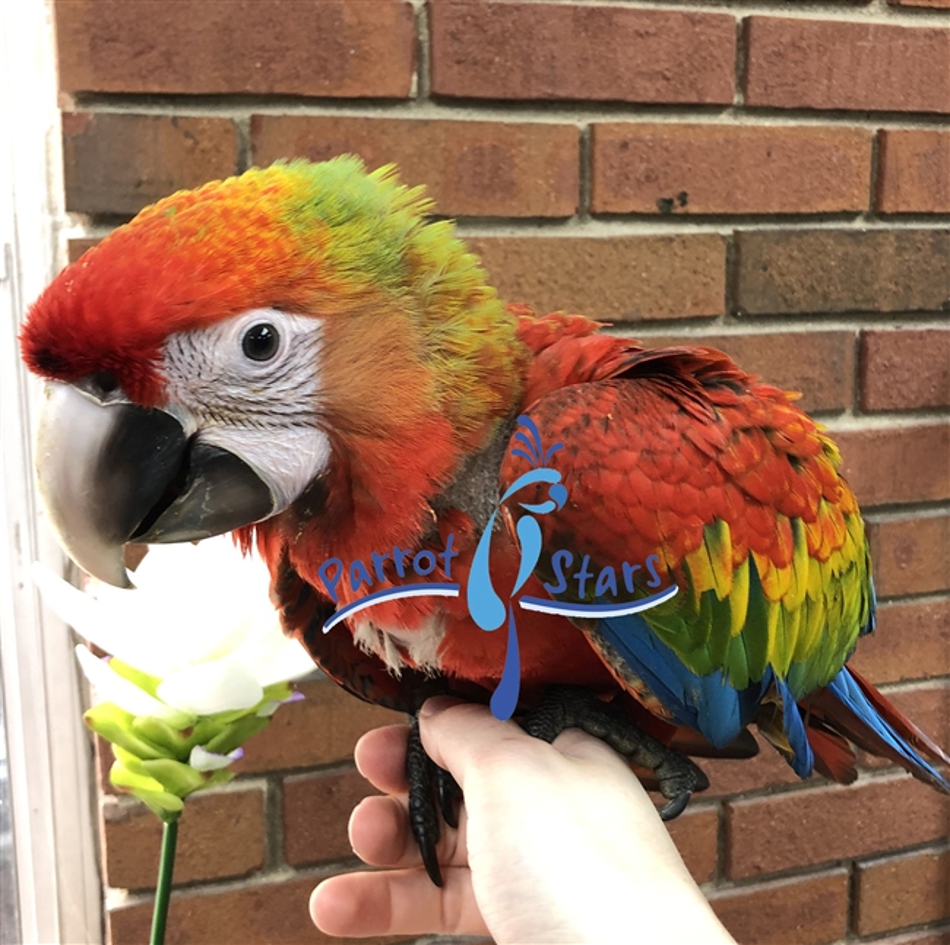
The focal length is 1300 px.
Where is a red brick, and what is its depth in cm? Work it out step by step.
Location: (442, 159)
Edge pixels: (252, 127), (576, 180)
Apparent span = sqrt((576 - 252)^2 + (180 - 127)^2) = 328 px
True span ≈ 19.4 cm
Distance from the camera = focal length * true span / apparent span = 1300 * 19.4 / 328 = 76.9 cm
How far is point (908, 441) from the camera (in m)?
0.880
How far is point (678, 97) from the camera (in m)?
0.796
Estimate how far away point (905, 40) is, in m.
0.832
